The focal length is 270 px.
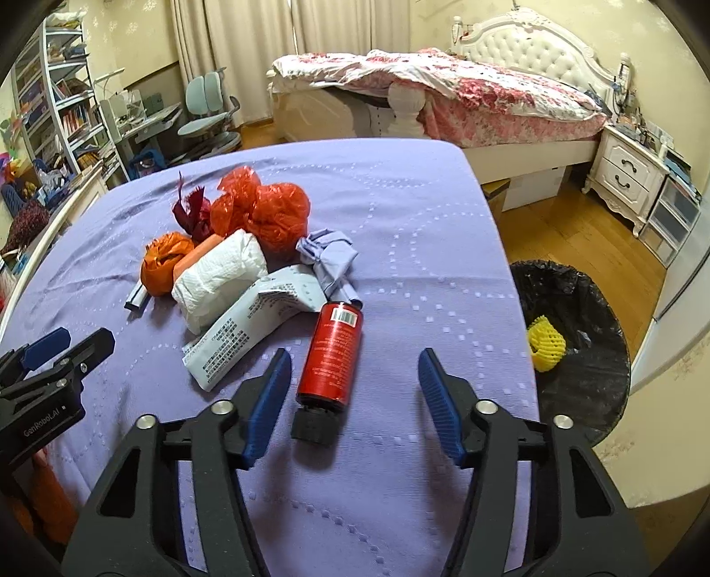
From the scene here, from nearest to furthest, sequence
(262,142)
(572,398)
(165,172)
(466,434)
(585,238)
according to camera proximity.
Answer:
(466,434) → (572,398) → (165,172) → (585,238) → (262,142)

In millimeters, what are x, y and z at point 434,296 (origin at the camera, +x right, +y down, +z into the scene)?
(46, 6, 159)

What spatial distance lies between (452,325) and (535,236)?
3.972 feet

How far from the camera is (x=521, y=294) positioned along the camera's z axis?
0.339m

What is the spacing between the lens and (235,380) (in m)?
0.135

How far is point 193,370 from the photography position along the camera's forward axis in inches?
4.98

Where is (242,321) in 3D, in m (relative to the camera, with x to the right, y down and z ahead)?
(-0.059, 0.018, 0.134)

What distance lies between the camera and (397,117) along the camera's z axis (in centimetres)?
57.6

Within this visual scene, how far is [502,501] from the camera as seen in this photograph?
0.040 m

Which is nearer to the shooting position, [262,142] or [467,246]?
[467,246]

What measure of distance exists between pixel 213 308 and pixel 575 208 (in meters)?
1.802

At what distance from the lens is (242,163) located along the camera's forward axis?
31.5cm

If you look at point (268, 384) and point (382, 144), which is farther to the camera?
point (382, 144)

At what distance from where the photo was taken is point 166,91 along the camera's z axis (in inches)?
64.03

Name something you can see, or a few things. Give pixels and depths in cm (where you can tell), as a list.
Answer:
- orange wrappers (167, 262): 16.4 cm
- yellow foam net (546, 342)
- red bottle (331, 355): 12.2 cm
- purple bedspread (422, 231): 19.7 cm
- black-lined bin (573, 346): 30.7 cm
- crumpled lilac scrap (329, 258): 16.0 cm

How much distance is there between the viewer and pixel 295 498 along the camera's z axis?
0.307 feet

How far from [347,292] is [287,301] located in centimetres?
3.4

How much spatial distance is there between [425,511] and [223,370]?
0.400 feet
